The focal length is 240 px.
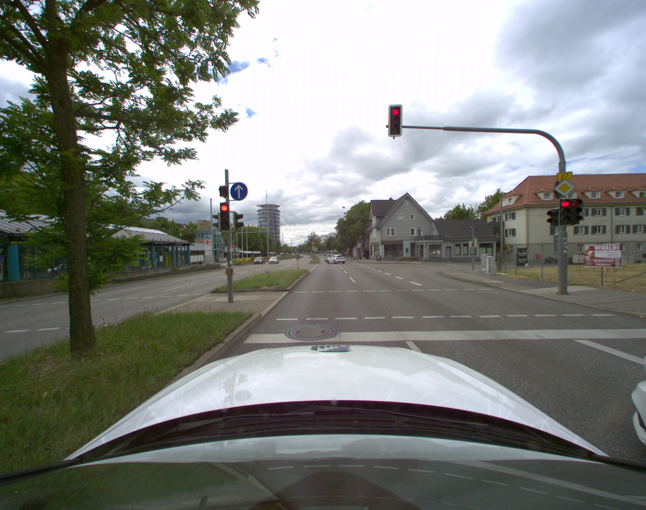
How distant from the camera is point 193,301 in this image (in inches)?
314

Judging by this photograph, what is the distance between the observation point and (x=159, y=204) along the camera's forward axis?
137 inches

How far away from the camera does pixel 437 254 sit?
39.7m

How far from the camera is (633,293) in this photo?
24.6ft

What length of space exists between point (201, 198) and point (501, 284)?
12.2 m

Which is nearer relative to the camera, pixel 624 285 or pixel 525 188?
pixel 624 285

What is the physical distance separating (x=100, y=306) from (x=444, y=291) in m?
12.5

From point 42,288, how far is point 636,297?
24288 mm

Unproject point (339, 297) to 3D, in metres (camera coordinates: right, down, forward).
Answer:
(0.42, 1.53, 8.43)

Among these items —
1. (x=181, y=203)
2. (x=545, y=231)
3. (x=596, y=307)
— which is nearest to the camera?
(x=181, y=203)

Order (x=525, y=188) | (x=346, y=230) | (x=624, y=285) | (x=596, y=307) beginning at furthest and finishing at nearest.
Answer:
(x=346, y=230) → (x=525, y=188) → (x=624, y=285) → (x=596, y=307)

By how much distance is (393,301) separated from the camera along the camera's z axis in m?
7.70

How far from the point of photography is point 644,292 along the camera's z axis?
7.64m

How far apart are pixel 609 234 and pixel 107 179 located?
200 feet

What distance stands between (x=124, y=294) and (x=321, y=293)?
929cm

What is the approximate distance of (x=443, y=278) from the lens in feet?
48.0

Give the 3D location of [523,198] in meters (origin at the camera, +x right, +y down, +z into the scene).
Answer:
(33.46, -9.31, 41.23)

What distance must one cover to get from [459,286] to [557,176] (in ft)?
17.0

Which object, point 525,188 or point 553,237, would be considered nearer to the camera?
point 553,237

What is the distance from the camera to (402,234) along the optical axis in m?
43.6

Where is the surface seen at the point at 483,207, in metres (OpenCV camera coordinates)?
(37.60, -11.10, 58.31)

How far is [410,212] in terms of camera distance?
143 feet

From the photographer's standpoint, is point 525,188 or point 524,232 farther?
point 525,188
